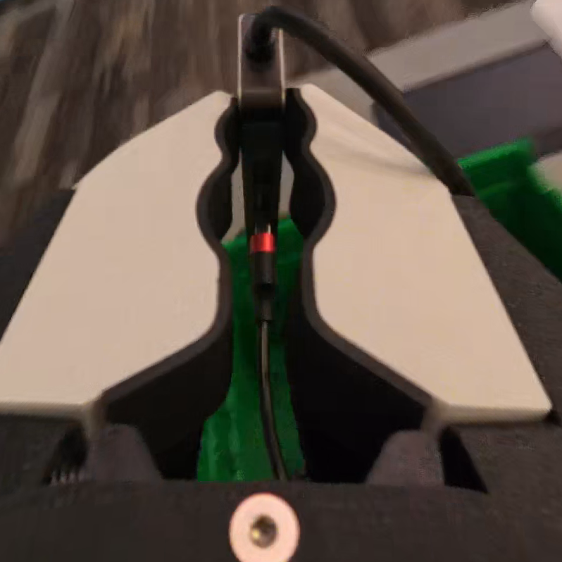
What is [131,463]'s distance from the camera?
63 millimetres

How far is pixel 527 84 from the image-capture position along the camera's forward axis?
444 mm

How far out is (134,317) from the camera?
3.00 inches

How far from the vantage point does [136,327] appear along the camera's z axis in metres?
0.07

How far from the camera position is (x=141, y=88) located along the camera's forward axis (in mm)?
1911

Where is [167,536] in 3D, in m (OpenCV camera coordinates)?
(-0.010, 0.021, 0.056)

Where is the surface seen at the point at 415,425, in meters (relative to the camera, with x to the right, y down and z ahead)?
(0.015, 0.015, 0.070)

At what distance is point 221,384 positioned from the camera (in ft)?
0.26

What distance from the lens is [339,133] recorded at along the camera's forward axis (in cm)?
10.7

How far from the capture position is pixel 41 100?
2.11 m

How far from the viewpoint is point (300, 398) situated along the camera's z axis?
85 mm
